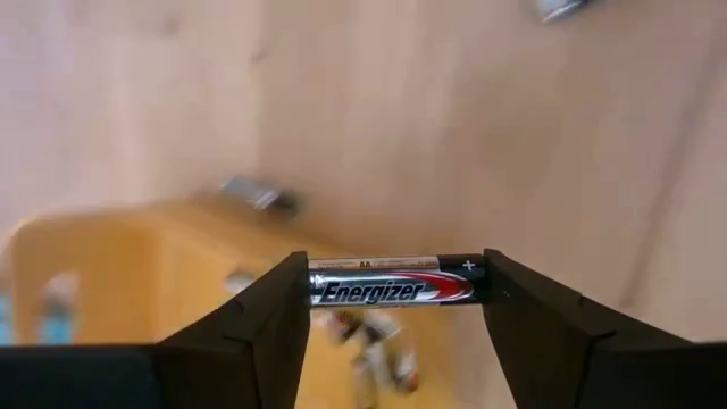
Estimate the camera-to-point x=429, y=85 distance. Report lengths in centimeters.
16.8 cm.
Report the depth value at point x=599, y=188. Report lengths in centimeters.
16.1 cm.
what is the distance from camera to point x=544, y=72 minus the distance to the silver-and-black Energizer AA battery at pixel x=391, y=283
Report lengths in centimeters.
6.5 cm.
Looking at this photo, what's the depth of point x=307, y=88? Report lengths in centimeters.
18.3 cm.
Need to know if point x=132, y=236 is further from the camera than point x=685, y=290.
Yes.
